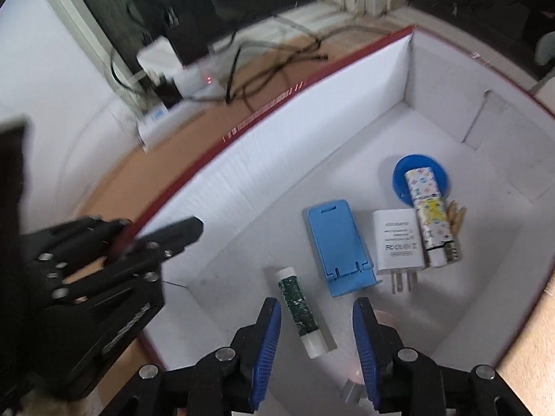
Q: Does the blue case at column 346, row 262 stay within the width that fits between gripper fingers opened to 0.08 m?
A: yes
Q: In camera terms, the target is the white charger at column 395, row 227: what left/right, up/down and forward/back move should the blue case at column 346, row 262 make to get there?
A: 0.036 m right, 0.027 m up, 0.014 m back
